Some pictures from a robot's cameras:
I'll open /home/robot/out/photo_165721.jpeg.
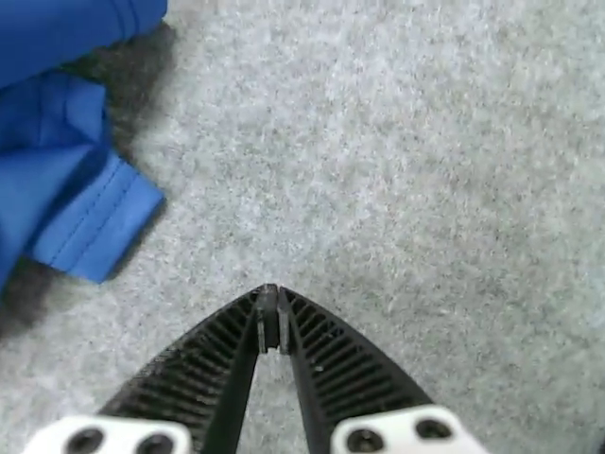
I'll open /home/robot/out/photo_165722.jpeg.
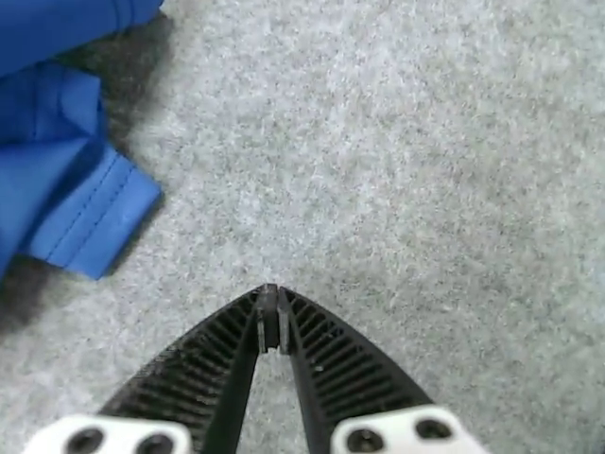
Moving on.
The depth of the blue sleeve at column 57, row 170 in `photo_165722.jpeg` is 12.7 centimetres.
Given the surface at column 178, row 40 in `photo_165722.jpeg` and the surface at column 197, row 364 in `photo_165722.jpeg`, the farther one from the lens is the surface at column 178, row 40 in `photo_165722.jpeg`.
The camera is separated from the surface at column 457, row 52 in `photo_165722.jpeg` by 15.9 centimetres.
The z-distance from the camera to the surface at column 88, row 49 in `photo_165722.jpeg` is 14.7 centimetres.
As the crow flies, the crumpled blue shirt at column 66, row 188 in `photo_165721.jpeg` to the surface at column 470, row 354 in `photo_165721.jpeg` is 14.8 centimetres.
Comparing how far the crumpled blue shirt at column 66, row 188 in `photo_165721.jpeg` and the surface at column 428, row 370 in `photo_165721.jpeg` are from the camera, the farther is the surface at column 428, row 370 in `photo_165721.jpeg`.
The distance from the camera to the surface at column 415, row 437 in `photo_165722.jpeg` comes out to 7.2 centimetres.
